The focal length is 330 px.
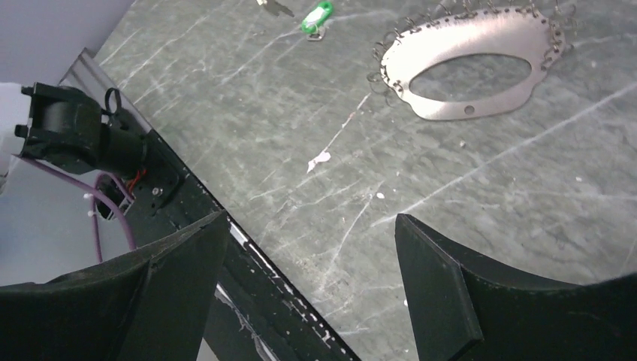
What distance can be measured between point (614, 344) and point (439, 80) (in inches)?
13.21

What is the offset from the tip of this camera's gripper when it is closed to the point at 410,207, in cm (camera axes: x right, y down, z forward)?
(9.1, 1.0, 17.4)

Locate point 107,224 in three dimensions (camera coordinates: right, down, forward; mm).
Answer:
(-321, 67, 477)

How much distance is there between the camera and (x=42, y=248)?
52.4cm

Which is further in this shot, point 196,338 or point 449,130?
point 449,130

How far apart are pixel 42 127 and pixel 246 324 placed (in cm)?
30.6

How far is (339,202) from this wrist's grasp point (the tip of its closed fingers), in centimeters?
20.5

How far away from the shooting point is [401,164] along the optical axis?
0.337m

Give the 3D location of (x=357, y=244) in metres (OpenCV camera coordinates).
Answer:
(0.034, 0.067, 0.335)

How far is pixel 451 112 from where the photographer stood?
1.081 ft

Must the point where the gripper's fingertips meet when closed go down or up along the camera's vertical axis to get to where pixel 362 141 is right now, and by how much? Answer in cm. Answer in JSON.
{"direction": "up", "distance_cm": 6.0}

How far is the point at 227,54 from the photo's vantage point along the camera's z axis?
1.536 feet

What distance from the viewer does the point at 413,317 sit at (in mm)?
119

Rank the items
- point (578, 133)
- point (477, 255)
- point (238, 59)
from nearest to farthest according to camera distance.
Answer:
point (477, 255) < point (578, 133) < point (238, 59)

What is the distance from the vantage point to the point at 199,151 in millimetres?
447

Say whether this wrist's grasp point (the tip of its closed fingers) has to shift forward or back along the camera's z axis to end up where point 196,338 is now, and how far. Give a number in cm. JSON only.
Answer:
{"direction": "back", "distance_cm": 3.8}

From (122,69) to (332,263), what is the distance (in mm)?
501

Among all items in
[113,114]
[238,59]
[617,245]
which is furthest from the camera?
[113,114]

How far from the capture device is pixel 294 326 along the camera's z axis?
0.340 m

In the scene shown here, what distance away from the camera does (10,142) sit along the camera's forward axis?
13.21 inches

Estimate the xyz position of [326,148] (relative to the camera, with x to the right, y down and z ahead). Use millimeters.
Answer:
(2, -35, 374)

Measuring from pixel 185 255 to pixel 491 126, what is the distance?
302 millimetres

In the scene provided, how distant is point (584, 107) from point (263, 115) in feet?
1.107

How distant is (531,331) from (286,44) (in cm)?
43.6

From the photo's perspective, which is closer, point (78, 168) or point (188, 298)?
point (188, 298)

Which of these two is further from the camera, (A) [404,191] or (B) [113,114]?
(B) [113,114]

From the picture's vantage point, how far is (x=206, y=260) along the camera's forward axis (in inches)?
4.78
